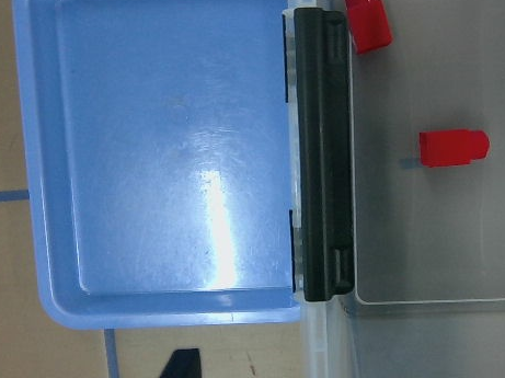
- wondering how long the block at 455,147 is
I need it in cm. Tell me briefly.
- It's 6.2 cm long.
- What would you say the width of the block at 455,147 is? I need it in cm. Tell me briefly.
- Somewhere near 3.2 cm.
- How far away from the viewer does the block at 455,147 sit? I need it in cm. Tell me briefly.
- It's 44.7 cm away.
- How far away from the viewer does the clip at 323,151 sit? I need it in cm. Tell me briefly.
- Somewhere near 30.9 cm.
